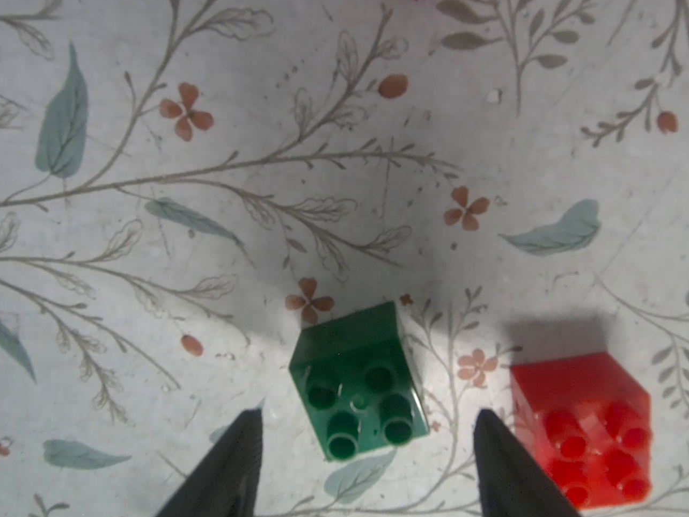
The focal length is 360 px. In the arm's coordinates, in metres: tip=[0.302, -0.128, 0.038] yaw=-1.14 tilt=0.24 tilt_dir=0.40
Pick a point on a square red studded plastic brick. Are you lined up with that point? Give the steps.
Square red studded plastic brick: pixel (585, 432)
Going straight down, the gripper lands at: (363, 409)
Offset right in the image ≈ 0.060 m
Offset up in the image ≈ -0.003 m
Image right, in the arm's axes = (cos(yaw), sin(yaw)) = (cos(-1.14), sin(-1.14)) = (0.418, -0.909)
Image up, in the arm's axes = (-sin(yaw), cos(yaw)) = (0.909, 0.418)
Move = offset right · image right + offset up · image up = 0.060 · (0.418, -0.909) + (-0.003) · (0.909, 0.418) = (0.022, -0.056) m
Goal = tip + move = (0.302, -0.128) + (0.022, -0.056) = (0.324, -0.184) m
Distance to move = √(0.022² + (-0.056)²) = 0.060 m
Lined up (within 0.02 m)? 0.060 ≥ 0.02, so no
